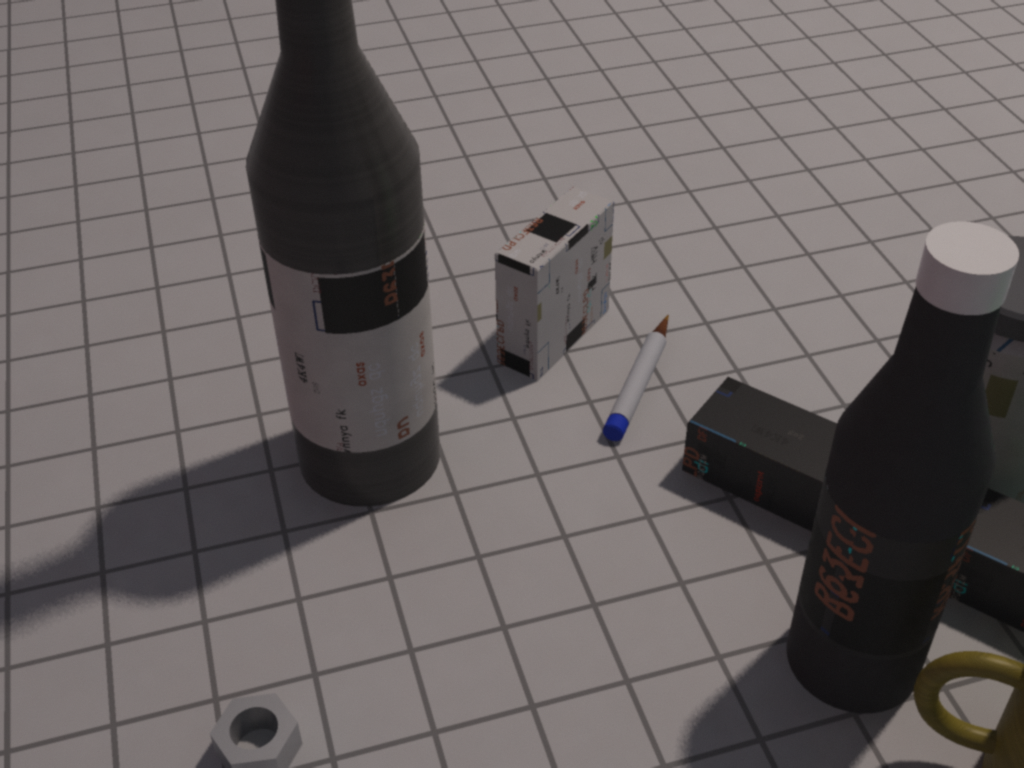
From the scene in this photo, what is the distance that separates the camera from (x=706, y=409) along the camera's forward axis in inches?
25.30

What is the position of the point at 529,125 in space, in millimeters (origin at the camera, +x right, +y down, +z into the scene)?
(13, -191, 923)

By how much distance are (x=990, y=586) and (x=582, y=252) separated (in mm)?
275

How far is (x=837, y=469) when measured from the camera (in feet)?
1.578

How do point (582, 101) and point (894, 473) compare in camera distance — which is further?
point (582, 101)

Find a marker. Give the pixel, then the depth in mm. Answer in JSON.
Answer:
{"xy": [636, 383], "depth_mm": 694}

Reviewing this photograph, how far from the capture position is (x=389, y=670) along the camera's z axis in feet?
1.869

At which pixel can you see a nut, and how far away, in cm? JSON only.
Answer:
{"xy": [253, 719], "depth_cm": 54.2}

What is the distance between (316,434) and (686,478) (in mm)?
194

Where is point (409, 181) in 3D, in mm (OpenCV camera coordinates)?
(-44, -87, 537)

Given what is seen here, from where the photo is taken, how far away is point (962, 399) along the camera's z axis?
44.3 centimetres

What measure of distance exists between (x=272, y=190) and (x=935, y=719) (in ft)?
1.154

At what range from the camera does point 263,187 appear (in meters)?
0.527

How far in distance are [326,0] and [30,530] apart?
320 mm

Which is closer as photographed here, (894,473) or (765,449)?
(894,473)

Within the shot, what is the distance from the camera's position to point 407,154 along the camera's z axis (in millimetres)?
535

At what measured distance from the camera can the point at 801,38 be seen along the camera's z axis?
1.020 m

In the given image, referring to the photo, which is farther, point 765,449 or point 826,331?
point 826,331

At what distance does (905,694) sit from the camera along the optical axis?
0.550 m
